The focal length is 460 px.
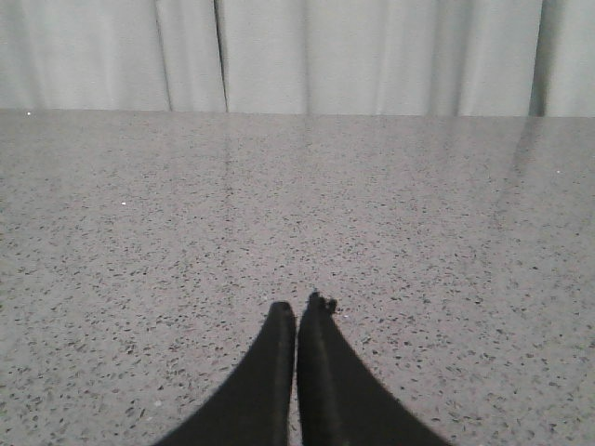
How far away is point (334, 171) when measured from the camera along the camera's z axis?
0.424 meters

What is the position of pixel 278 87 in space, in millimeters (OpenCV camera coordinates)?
(-25, -148, 581)

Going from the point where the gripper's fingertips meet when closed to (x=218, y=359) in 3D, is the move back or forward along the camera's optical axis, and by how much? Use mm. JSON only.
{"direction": "forward", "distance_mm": 95}

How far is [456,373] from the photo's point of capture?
207mm

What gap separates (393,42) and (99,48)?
0.352 metres

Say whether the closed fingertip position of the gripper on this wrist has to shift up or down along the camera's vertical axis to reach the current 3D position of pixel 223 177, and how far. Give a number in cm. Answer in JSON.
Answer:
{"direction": "up", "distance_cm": 5.7}

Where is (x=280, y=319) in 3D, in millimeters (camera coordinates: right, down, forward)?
(-4, 25, 101)

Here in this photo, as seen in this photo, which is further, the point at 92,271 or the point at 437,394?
the point at 92,271

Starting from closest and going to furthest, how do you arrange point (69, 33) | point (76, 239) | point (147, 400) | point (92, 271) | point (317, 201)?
point (147, 400)
point (92, 271)
point (76, 239)
point (317, 201)
point (69, 33)

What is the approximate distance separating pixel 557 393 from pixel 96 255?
259 mm

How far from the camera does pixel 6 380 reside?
0.653ft

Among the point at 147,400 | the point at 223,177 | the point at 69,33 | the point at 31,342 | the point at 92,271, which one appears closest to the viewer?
the point at 147,400

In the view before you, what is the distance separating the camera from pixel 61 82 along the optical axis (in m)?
0.575

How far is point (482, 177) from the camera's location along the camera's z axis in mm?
419

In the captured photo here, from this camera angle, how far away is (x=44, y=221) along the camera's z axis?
329 mm

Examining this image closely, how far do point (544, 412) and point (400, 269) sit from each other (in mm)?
108

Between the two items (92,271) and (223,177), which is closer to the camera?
(92,271)

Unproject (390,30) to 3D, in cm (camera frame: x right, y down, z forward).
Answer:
(11.0, -20.7, 54.7)

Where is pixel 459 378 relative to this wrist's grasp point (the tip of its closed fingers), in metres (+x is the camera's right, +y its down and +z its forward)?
(0.072, 0.044, 0.088)

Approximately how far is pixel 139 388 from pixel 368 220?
196mm

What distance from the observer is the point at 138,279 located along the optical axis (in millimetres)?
267

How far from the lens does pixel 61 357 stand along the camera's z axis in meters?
0.212

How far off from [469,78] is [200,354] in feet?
1.674

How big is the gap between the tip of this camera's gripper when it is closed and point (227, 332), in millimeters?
120

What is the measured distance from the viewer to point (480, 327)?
0.768ft

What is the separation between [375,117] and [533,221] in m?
0.287

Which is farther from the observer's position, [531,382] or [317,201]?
[317,201]
